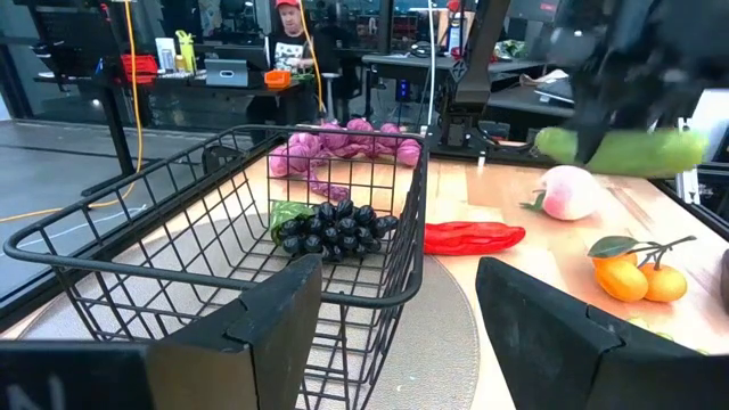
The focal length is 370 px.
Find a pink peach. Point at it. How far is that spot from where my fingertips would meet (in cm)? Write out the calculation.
Where the fingertips would meet: pixel (401, 271), depth ≈ 11.0 cm
Pink peach: pixel (567, 191), depth ≈ 51.2 cm
Forward = object depth - fingertip depth = 51.2 - 11.0 = 40.2 cm
Right of the fingertips ≈ 27.0 cm
Down from the fingertips ≈ -4.0 cm
Straight-line distance = √(forward² + right² + down²) = √(40.2² + 27.0² + (-4.0)²) = 48.6 cm
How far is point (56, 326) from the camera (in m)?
0.318
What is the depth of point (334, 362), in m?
0.292
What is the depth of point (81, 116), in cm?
357.0
